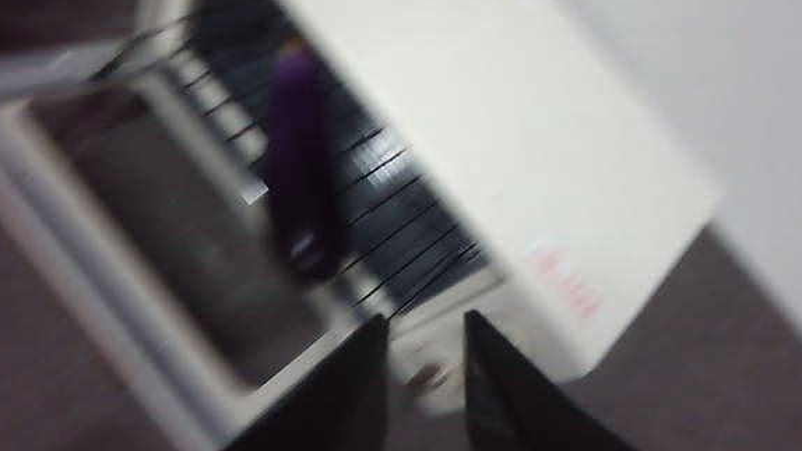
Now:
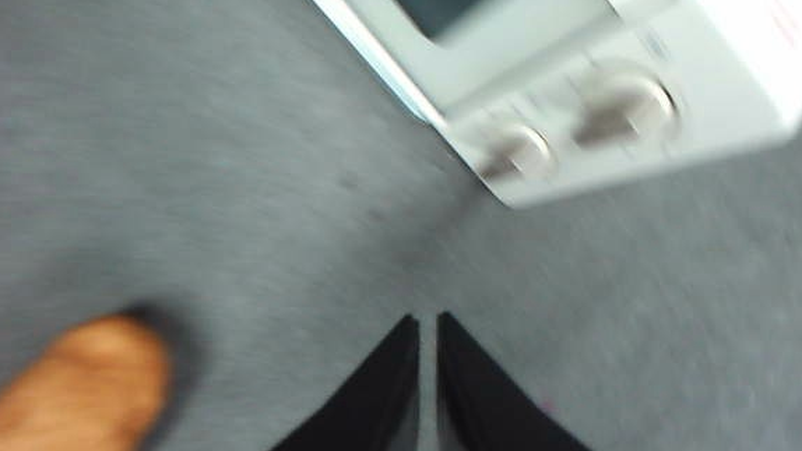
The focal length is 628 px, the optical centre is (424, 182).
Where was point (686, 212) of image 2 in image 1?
hidden
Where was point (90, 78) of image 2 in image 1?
[126, 305]
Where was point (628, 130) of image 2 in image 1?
hidden
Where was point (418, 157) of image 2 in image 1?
hidden
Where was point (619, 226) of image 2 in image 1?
hidden
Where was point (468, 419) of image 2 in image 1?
on the gripper
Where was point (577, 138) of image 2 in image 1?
hidden
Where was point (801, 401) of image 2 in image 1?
out of view
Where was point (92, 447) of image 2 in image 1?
out of view
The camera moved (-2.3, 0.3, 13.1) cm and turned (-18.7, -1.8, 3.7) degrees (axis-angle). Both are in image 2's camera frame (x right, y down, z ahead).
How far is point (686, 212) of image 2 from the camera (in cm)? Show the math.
Match in image 1: hidden, so can't triangulate
Estimated depth ≈ 46.1 cm
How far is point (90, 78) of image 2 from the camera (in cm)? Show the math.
Match in image 1: (126, 305)
Lens distortion: small
With the camera's turn undone = (126, 305) rotated by (18.7, 1.8, -3.7) degrees = (156, 116)
Disparity in x = 156 - 90 = 66 px
Pixels from centre = 156 - 424 = -268 px
Depth = (focal length * move right - pixels from centre * move ahead) / disparity = (628 * (-2.3) - (-268) * 13.1) / 66 = (-1444.4 - (-3510.8)) / 66 = 2066.4 / 66 = 31.3 cm
